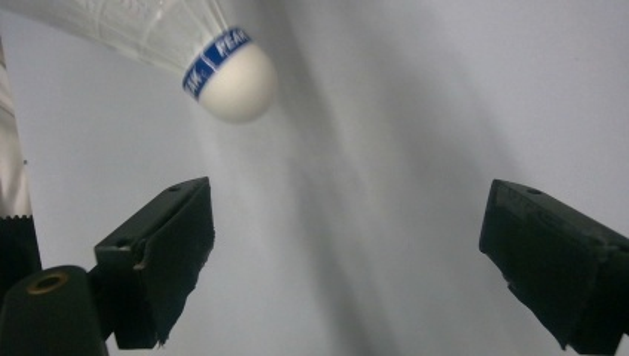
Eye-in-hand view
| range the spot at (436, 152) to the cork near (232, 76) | 5.0 in |
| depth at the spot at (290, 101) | 7.3 in |
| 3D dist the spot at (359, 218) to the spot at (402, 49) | 4.1 in |
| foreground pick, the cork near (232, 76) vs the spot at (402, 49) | the cork near (232, 76) |
